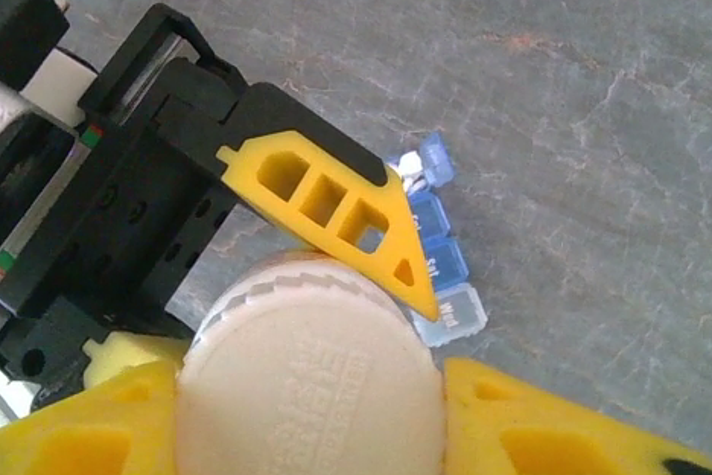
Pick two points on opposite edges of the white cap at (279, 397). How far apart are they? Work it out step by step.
Physical size ≈ 3.6 cm
Edges: (178, 397), (441, 397)
Size in pixels = 441 − 178 = 263 px
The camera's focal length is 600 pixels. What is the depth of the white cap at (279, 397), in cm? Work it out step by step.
Distance = focal length × physical size ÷ size in pixels = 600 × 3.6 ÷ 263 = 8.2 cm
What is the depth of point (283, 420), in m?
0.08
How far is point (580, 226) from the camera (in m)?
0.36
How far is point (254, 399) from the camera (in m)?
0.08
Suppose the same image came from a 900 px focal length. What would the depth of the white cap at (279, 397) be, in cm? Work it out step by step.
Distance = focal length × physical size ÷ size in pixels = 900 × 3.6 ÷ 263 = 12.3 cm
